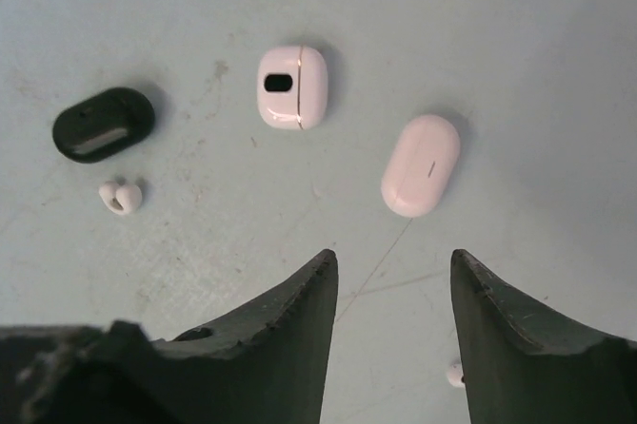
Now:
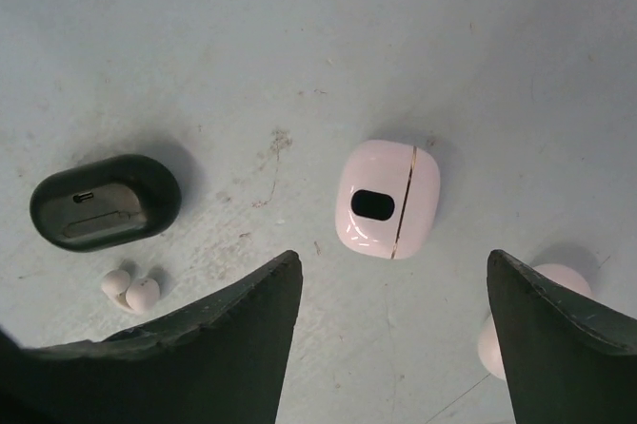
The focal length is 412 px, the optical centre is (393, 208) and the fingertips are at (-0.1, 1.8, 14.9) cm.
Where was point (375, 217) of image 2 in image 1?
[280, 90]
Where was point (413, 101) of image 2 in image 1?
[304, 25]
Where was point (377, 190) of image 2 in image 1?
[279, 72]
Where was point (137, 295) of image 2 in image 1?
[125, 197]
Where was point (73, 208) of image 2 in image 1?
[79, 122]
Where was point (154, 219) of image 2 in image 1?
[134, 130]
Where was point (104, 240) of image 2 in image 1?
[101, 149]
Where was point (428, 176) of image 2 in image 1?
[314, 60]
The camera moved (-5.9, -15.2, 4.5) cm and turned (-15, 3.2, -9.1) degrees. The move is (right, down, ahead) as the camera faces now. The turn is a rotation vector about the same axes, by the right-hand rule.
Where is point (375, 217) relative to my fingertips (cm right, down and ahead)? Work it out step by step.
In image 1: (280, 90)
Lens distortion: small
With the camera's turn undone = (280, 90) rotated by (15, -3.2, 9.1) degrees = (271, -64)
Disparity in y = -64 - 217 = -281 px
Pixels from centre = -64 - 208 = -272 px
Depth = (focal length * move down - pixels from centre * move ahead) / disparity = (412 * (-15.2) - (-272) * 4.5) / (-281) = (-6262.4 - (-1224)) / (-281) = -5038.4 / (-281) = 17.9 cm
Right of the camera = (x - centre x) * depth / focal length = (375 - 393) * 17.9 / 412 = -0.8 cm
Down from the camera = (y - centre y) * depth / focal length = (217 - 208) * 17.9 / 412 = 0.4 cm
Offset = (right, down, depth) - fingertips = (-0.8, 0.4, 17.9) - (-0.1, 1.8, 14.9) = (-0.7, -1.4, 3.0) cm
If I closed now, would that point be between the fingertips? no
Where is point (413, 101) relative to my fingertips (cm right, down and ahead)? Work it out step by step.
In image 1: (304, 25)
Lens distortion: small
With the camera's turn undone = (304, 25) rotated by (15, -3.2, 9.1) degrees = (307, -146)
Disparity in y = -146 - 101 = -247 px
Pixels from centre = -146 - 208 = -354 px
Depth = (focal length * move down - pixels from centre * move ahead) / disparity = (412 * (-15.2) - (-354) * 4.5) / (-247) = (-6262.4 - (-1593)) / (-247) = -4669.4 / (-247) = 18.9 cm
Right of the camera = (x - centre x) * depth / focal length = (413 - 393) * 18.9 / 412 = 0.9 cm
Down from the camera = (y - centre y) * depth / focal length = (101 - 208) * 18.9 / 412 = -4.9 cm
Offset = (right, down, depth) - fingertips = (0.9, -4.9, 18.9) - (-0.1, 1.8, 14.9) = (1.0, -6.7, 4.0) cm
If I closed now, would that point be between the fingertips? no
